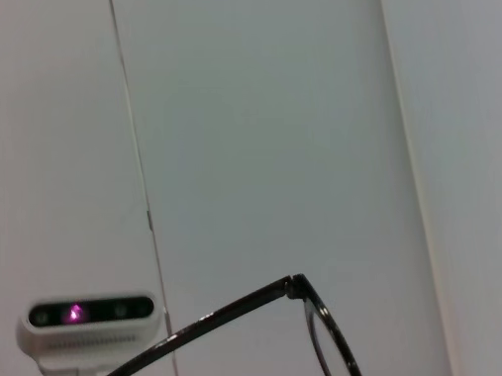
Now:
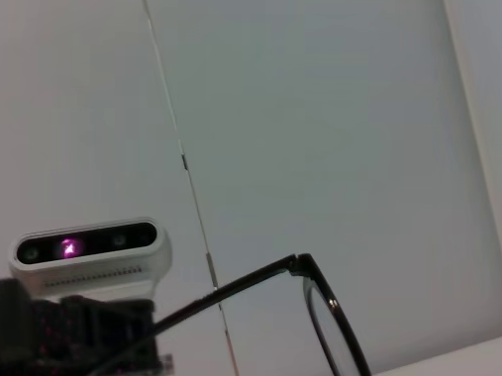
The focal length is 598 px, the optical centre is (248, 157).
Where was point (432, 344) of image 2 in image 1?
out of view
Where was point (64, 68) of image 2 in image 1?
[38, 121]
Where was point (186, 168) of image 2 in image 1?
[151, 228]
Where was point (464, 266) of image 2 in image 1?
[405, 330]
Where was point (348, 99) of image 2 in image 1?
[305, 167]
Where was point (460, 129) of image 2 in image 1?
[406, 201]
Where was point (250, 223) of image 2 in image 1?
[206, 280]
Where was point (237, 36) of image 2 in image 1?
[206, 101]
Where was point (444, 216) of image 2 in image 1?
[388, 281]
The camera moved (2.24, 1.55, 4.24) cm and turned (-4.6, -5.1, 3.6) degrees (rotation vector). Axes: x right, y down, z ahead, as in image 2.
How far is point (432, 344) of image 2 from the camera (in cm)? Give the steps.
Match in image 1: out of view, so can't triangulate
Depth ≈ 77.7 cm
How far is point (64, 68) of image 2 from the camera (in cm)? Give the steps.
Match in image 1: (38, 121)
Lens distortion: small
With the camera's turn undone = (38, 121) rotated by (4.6, 5.1, -3.6) degrees = (92, 86)
Parallax in x = 92 − 64 = 28 px
Pixels from centre = 92 − 248 = -156 px
Depth = (focal length × move right − pixels from centre × move ahead) ÷ parallax = (598 × 2.24 − (-156) × 4.24) ÷ 28 = (1339.52 − (-661.44)) ÷ 28 = 2000.96 ÷ 28 = 71.5 cm
